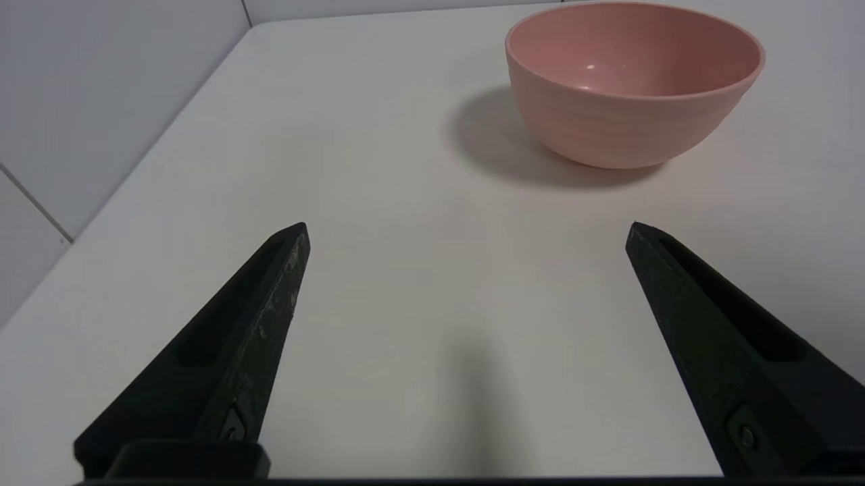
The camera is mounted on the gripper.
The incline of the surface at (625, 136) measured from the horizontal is 68°.
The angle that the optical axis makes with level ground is 45°.
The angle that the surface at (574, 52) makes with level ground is 70°.
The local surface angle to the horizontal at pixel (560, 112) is 73°.
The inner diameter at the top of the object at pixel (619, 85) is 144 millimetres.
